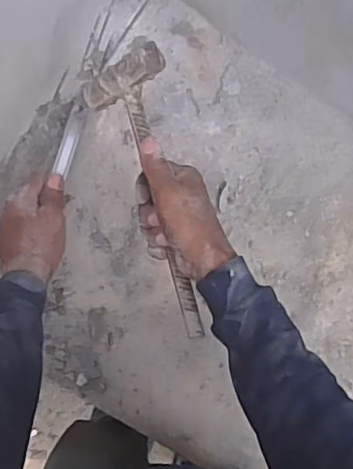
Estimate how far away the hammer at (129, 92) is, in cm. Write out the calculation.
Edge pixels: (146, 41), (190, 338)
Actual span across the view ≈ 29.4 cm
Apparent span = √((190 - 146)² + (338 - 41)²) = 300 px
Focal length ≈ 560 px
Distance from the camera = focal length · actual span / apparent span = 560 · 29.4 / 300 = 54.9 cm
